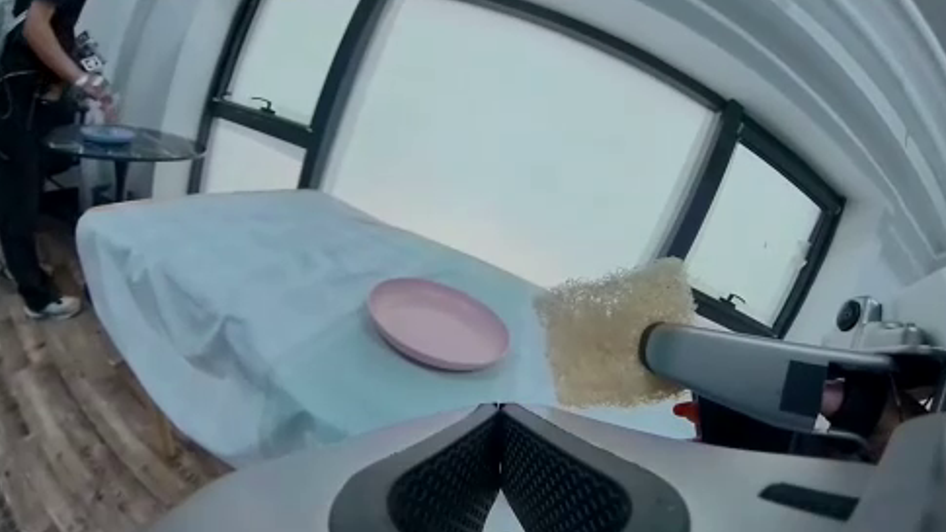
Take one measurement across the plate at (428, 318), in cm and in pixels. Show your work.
Real size ≈ 24.2 cm
Opposite edges: (369, 301), (505, 350)
Size in pixels = √((505 - 369)² + (350 - 301)²) = 145 px
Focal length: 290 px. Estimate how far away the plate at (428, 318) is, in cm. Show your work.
Distance = focal length · real size / size in pixels = 290 · 24.2 / 145 = 48.4 cm
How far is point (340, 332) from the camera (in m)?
0.380
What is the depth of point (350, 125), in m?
1.281
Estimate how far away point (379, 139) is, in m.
1.283
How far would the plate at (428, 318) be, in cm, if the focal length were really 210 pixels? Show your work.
Distance = focal length · real size / size in pixels = 210 · 24.2 / 145 = 35.0 cm
